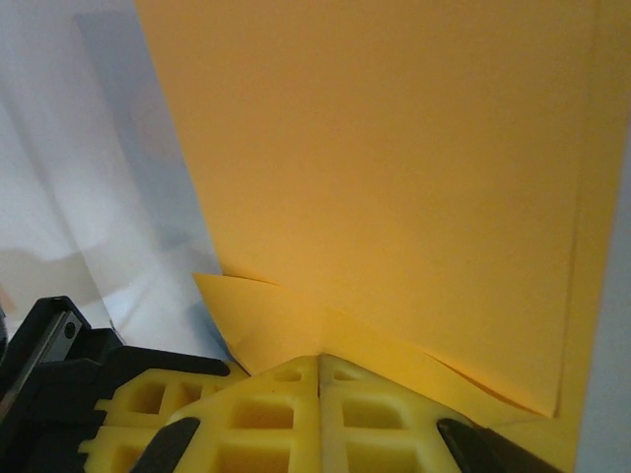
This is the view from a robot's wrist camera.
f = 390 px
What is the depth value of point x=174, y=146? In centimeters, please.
12.2 centimeters.
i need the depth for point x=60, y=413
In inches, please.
4.3 inches.
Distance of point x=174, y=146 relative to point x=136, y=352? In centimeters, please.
6.9 centimeters.
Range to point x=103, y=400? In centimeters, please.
11.5 centimeters.
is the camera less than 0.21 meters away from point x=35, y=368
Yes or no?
Yes.
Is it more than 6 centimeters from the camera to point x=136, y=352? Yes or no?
Yes.
